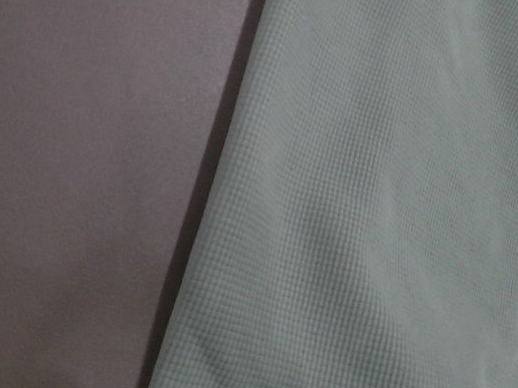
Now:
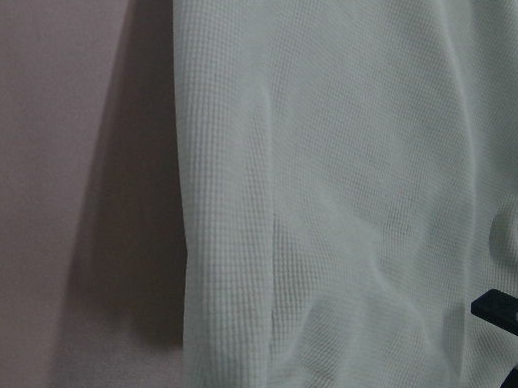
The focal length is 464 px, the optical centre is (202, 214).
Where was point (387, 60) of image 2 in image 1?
[492, 137]
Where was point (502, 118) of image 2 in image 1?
out of view
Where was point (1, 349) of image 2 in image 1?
out of view
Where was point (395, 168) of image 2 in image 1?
[496, 259]
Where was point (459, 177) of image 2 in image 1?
out of view
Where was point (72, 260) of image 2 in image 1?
[143, 358]
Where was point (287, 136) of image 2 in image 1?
[392, 217]
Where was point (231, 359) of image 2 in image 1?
out of view
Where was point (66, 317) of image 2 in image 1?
out of view
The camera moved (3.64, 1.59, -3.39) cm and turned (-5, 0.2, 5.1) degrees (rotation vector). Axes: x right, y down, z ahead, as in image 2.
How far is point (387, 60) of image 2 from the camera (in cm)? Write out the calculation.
In image 1: (492, 137)
Lens distortion: small
Corrected for the turn = (492, 137) rotated by (5, -0.2, -5.1) degrees = (486, 69)
Disparity in x = 486 - 387 = 99 px
Pixels from centre = 486 - 202 = 284 px
Depth = (focal length * move right - pixels from centre * move ahead) / disparity = (464 * 3.64 - 284 * (-3.39)) / 99 = (1688.96 - (-962.76)) / 99 = 2651.72 / 99 = 26.8 cm
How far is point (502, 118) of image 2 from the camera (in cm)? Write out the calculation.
In image 1: out of view, so can't triangulate
Depth ~ 30.4 cm
